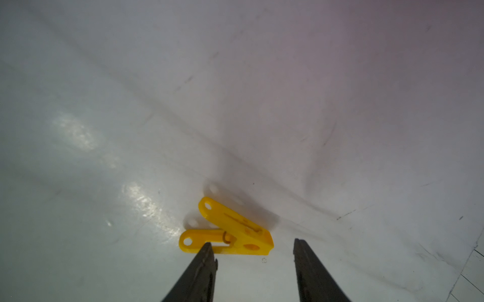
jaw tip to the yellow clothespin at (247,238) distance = 0.7 centimeters
